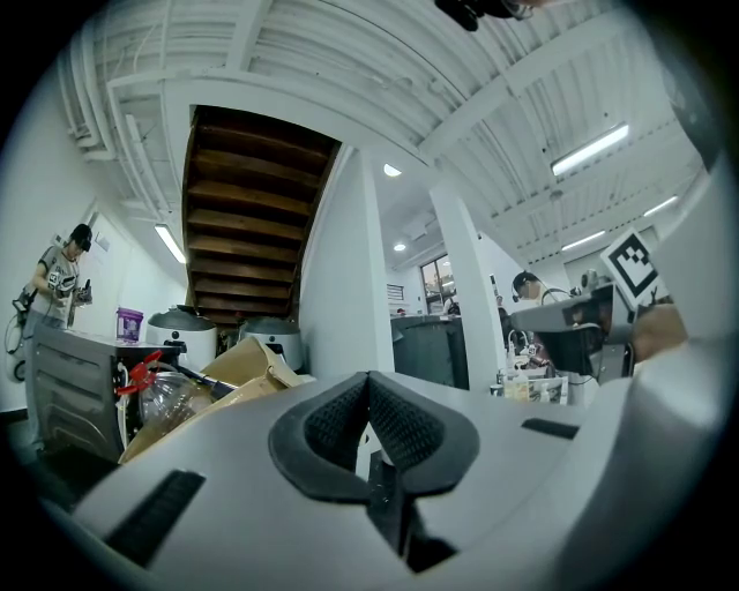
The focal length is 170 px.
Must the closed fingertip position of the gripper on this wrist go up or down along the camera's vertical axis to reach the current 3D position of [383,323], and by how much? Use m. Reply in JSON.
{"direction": "down", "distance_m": 0.108}

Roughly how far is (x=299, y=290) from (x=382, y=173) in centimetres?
355.0

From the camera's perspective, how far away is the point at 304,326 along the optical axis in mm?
2080

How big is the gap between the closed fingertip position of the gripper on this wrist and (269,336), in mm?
1336

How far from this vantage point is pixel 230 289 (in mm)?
1718

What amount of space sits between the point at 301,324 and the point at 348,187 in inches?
67.75

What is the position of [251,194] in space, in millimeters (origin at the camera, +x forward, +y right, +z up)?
(1260, -1041, 858)

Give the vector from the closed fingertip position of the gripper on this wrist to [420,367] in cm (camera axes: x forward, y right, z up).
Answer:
(84.6, 30.2, -40.2)

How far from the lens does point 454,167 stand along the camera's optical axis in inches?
64.35

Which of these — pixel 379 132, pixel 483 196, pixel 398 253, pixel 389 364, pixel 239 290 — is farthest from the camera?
pixel 398 253

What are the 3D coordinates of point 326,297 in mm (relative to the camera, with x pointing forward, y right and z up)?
(1446, -356, -54)

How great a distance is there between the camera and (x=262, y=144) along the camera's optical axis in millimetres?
1020

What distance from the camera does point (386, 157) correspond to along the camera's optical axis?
1.287 meters

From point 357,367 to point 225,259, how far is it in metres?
1.810

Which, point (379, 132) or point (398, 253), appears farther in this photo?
point (398, 253)

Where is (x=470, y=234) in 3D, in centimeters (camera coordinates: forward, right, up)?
(128.9, 84.8, 46.5)

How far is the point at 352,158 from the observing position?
4.322 ft

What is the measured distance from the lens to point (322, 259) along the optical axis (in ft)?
5.464

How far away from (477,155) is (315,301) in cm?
237.4

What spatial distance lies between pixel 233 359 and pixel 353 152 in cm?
173.6

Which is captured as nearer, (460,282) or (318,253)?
(460,282)

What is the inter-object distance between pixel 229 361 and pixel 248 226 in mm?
1328

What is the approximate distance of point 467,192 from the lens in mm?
1886

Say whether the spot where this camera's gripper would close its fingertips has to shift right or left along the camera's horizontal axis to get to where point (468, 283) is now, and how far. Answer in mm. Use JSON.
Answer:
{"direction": "right", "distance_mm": 778}

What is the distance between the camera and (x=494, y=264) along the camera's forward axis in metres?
5.002

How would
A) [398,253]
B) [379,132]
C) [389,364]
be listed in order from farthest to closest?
[398,253] → [379,132] → [389,364]

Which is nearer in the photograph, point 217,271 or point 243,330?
point 243,330
